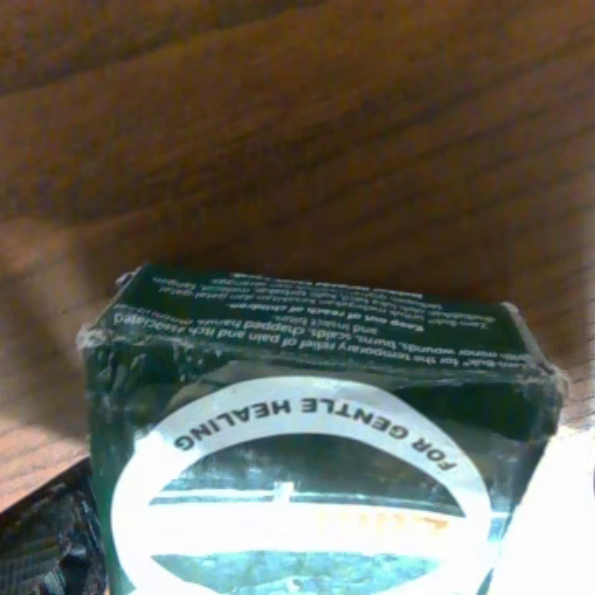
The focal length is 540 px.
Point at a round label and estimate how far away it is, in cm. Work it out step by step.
Position in the image: (283, 405)
Edge pixels: (116, 485), (485, 485)
Span in pixels = 485 - 116 = 369 px
Physical span ≈ 5.0 cm
Distance = focal length * physical span / span in pixels = 540 * 5.0 / 369 = 7.3 cm
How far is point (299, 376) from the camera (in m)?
0.067
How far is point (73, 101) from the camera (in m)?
0.078
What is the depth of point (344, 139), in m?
0.081
